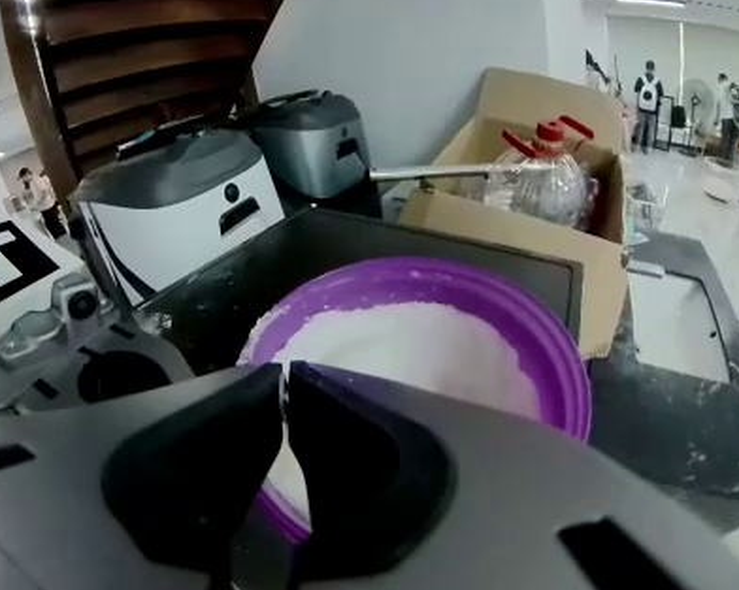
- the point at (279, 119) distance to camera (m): 0.927
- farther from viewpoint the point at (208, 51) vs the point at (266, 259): point at (208, 51)
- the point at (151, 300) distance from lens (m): 0.420
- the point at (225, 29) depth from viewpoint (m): 0.991
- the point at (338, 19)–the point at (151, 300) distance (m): 1.468
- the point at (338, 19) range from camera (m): 0.973
